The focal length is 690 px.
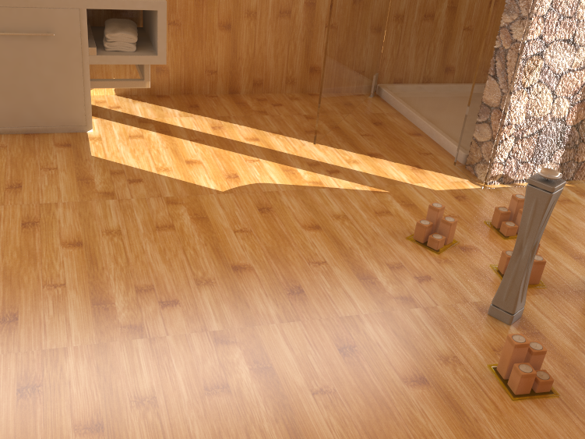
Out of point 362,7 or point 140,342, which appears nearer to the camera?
point 140,342

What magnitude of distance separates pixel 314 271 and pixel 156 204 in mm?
682

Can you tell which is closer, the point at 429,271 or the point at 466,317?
the point at 466,317

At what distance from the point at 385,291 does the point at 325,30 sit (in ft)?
6.49

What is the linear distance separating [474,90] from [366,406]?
1.72 meters

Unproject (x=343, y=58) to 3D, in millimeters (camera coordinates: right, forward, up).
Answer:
(234, 3199, 735)

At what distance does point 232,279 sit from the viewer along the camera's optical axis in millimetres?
2150

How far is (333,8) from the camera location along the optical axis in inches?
113

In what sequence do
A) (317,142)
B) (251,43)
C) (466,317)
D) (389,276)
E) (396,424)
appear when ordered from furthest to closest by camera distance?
1. (251,43)
2. (317,142)
3. (389,276)
4. (466,317)
5. (396,424)

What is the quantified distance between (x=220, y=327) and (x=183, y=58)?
2010mm

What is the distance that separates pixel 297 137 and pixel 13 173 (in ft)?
4.18

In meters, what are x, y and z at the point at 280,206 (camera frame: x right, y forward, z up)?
(-0.05, 2.62, 0.05)

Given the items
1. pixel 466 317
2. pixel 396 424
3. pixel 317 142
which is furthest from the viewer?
pixel 317 142

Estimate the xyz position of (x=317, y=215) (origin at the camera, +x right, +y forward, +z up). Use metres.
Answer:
(0.09, 2.59, 0.01)

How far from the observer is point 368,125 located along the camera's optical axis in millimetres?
3503

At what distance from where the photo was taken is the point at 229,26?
11.7 feet

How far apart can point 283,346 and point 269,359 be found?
0.07 m

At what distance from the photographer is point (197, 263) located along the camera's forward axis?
221cm

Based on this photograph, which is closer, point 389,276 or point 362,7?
point 389,276

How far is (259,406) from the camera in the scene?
5.47 feet

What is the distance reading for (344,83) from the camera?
3.32m

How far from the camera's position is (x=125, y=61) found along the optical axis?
298 centimetres

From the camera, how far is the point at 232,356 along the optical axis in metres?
1.82
